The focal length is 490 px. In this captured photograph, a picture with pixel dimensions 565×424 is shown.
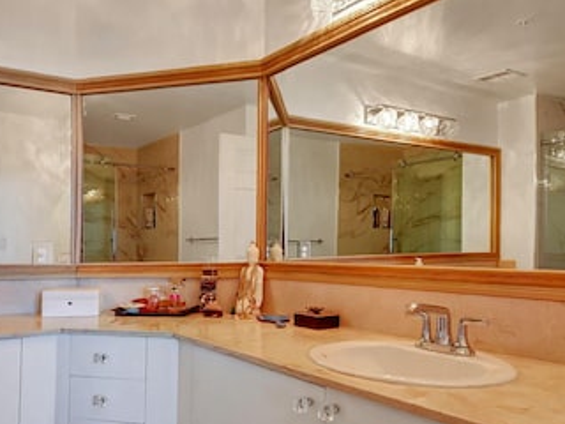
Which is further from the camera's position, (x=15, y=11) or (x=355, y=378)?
(x=15, y=11)

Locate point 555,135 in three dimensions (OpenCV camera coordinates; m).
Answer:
(0.66, -0.18, 1.34)

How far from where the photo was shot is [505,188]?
4.74ft

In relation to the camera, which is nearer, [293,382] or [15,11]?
[293,382]

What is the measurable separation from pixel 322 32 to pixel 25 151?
1.32 meters

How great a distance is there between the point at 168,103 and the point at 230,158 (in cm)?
37

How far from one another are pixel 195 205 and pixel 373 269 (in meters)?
0.86

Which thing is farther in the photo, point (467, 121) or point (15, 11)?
point (15, 11)

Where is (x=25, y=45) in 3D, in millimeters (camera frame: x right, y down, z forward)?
(-1118, -723, 2042)

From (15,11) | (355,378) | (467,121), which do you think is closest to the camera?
(355,378)

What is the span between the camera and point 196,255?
7.19 feet

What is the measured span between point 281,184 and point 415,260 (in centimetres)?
71

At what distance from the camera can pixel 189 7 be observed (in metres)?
2.19

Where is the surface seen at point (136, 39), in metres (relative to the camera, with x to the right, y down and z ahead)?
(-0.66, -0.77, 2.18)

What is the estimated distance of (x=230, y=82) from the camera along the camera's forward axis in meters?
2.20

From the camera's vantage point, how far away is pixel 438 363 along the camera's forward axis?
4.46 feet

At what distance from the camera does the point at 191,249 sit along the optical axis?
2187mm

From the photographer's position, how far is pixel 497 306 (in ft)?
4.62

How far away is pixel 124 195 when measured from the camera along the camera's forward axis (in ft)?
7.00

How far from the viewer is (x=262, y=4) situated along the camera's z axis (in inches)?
85.4

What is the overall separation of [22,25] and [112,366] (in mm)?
1503

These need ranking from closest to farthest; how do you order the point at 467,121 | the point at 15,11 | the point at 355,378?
the point at 355,378 < the point at 467,121 < the point at 15,11

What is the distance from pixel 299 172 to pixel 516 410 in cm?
134
